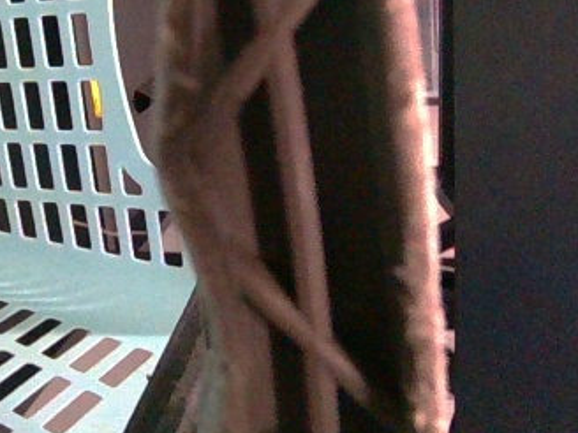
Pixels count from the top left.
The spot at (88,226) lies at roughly 314mm from the camera.
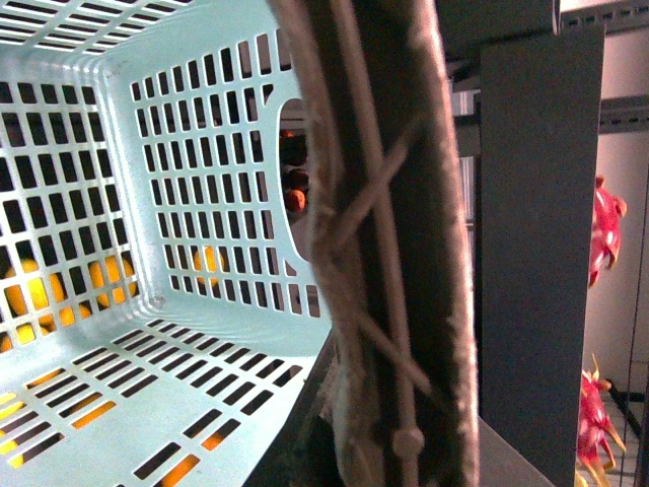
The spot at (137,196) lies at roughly 339mm from the camera.
